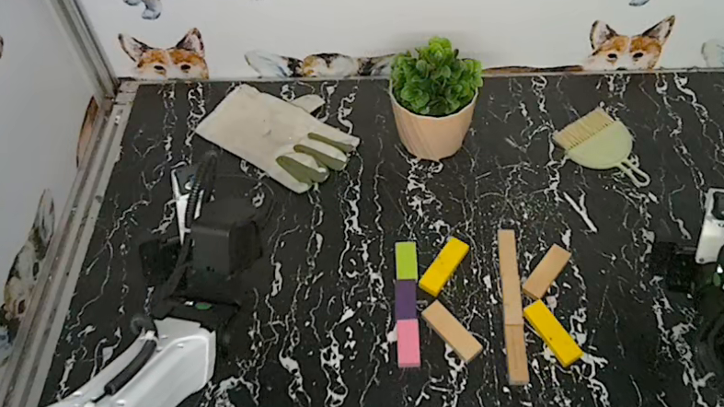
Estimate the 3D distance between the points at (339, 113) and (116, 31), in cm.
41.2
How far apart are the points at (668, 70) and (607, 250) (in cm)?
42.5
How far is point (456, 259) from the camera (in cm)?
99.9
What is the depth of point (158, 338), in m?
0.59
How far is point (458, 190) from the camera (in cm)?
108.4
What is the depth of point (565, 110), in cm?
119.9
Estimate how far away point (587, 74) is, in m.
1.27
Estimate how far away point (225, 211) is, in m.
0.71
